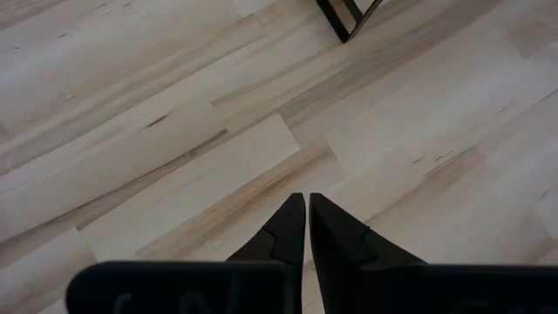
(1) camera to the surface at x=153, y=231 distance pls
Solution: 25.0 cm
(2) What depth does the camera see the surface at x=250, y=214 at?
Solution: 26.2 cm
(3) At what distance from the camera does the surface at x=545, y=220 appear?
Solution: 30.1 cm
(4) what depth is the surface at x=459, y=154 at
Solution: 29.3 cm
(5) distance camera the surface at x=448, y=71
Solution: 29.8 cm
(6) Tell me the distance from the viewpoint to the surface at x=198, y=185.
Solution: 25.8 cm
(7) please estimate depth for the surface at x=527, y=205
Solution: 30.0 cm
